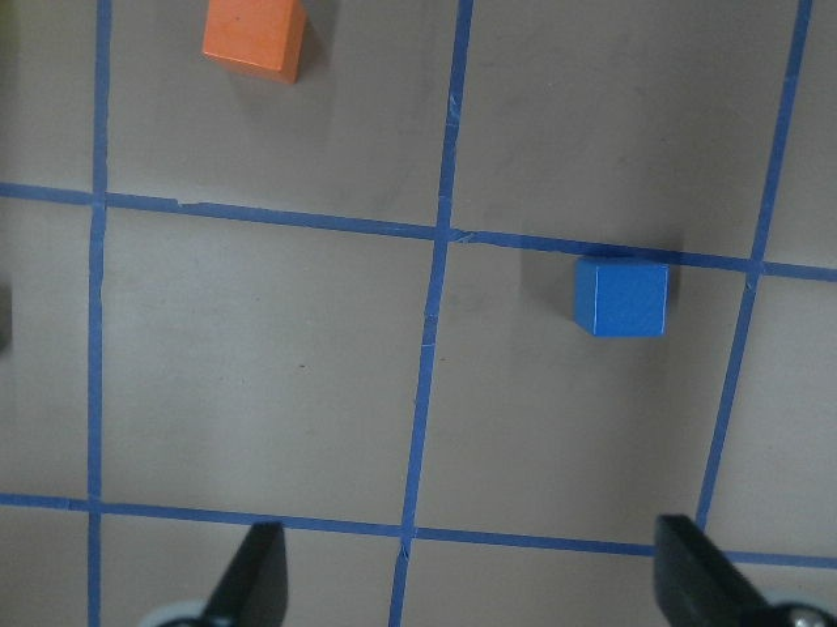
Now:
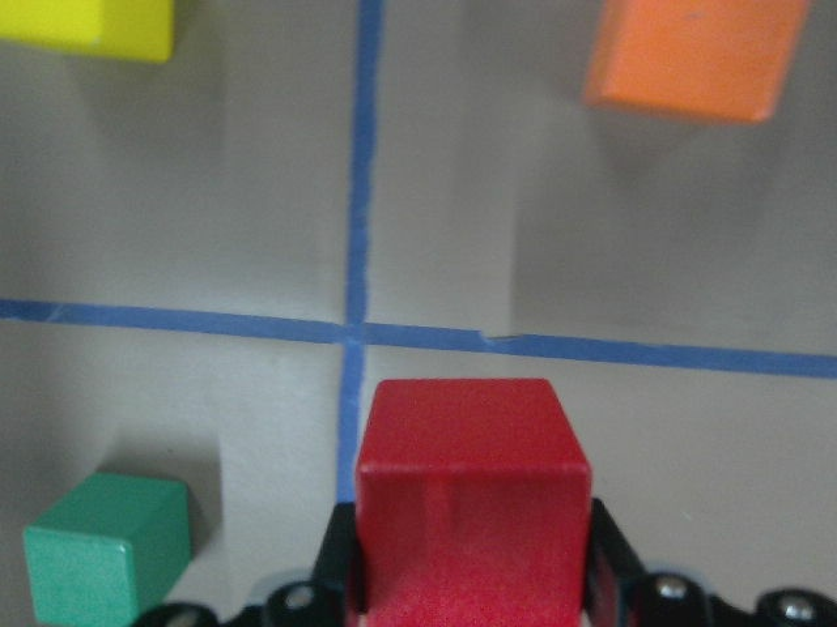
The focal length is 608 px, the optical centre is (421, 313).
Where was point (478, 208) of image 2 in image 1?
[170, 124]
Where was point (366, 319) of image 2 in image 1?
[106, 190]
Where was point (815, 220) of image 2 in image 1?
[355, 139]
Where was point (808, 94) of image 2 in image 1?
[343, 71]
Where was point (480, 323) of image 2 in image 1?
[174, 194]
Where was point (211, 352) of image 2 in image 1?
[7, 210]
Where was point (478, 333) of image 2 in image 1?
[173, 201]
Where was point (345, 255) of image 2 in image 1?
[93, 150]
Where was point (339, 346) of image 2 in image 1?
[89, 207]
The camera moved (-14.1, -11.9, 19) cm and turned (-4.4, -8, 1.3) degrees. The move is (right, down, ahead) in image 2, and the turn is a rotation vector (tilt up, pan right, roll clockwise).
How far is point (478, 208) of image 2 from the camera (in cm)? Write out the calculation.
Match in image 1: (170, 124)
Lens distortion: small
With the camera's turn undone = (170, 124) rotated by (4.4, 8, -1.3) degrees = (255, 86)
Disparity in x = 255 - 478 = -223 px
Pixels from centre = 255 - 421 = -166 px
Depth = (focal length * move right - pixels from centre * move ahead) / disparity = (608 * (-14.1) - (-166) * 19) / (-223) = (-8572.8 - (-3154)) / (-223) = -5418.8 / (-223) = 24.3 cm
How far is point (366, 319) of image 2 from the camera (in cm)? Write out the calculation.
Match in image 1: (106, 190)
Lens distortion: small
With the camera's turn undone = (106, 190) rotated by (4.4, 8, -1.3) degrees = (200, 155)
Disparity in x = 200 - 366 = -166 px
Pixels from centre = 200 - 421 = -221 px
Depth = (focal length * move right - pixels from centre * move ahead) / disparity = (608 * (-14.1) - (-221) * 19) / (-166) = (-8572.8 - (-4199)) / (-166) = -4373.8 / (-166) = 26.3 cm
